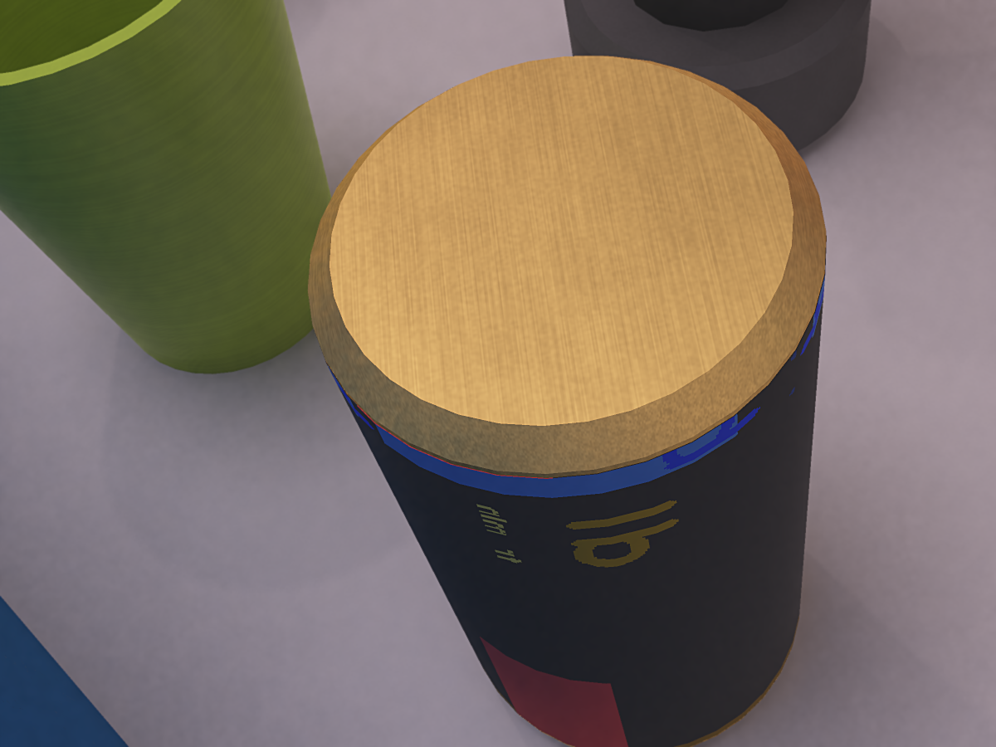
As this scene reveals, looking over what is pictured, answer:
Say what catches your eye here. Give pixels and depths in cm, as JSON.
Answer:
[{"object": "can", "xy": [590, 382], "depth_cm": 14.8}]

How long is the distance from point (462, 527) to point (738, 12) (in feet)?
0.557

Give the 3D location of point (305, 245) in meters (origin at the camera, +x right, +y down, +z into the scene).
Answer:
(-0.043, -0.029, 0.292)

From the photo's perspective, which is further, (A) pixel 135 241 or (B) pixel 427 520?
(A) pixel 135 241

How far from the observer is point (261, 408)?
0.995 ft

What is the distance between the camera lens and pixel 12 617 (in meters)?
0.275

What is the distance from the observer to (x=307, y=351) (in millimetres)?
310

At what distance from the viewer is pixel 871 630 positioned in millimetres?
252

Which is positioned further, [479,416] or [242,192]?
[242,192]

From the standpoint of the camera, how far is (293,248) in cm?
28.7

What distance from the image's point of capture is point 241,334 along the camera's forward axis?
297mm

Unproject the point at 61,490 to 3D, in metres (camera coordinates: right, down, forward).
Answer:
(-0.101, 0.027, 0.300)

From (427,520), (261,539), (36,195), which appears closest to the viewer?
(427,520)

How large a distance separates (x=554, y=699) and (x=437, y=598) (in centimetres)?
5.5

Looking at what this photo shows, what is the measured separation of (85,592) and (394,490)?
13.2 centimetres

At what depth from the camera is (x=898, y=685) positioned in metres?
0.245

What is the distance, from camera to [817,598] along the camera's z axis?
0.842 ft

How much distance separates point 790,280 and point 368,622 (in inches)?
5.79
